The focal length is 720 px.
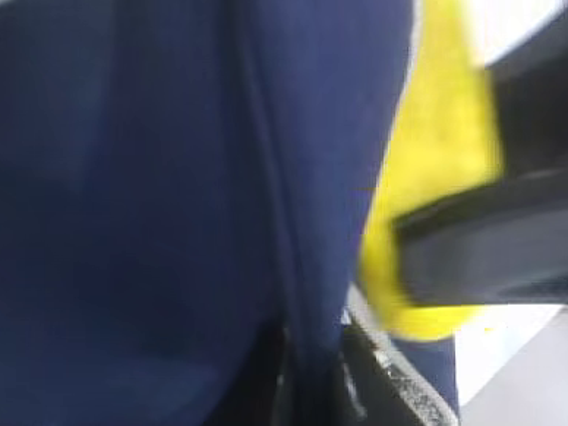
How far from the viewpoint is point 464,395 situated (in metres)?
0.50

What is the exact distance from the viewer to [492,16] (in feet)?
1.79

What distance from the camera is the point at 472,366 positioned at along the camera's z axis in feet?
1.67

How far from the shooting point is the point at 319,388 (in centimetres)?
9.8

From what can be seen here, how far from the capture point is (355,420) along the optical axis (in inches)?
3.41

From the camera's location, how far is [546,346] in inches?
42.87

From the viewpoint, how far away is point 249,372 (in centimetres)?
9.8

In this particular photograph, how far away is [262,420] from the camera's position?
0.283 feet

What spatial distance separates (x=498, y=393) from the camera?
117.3 centimetres
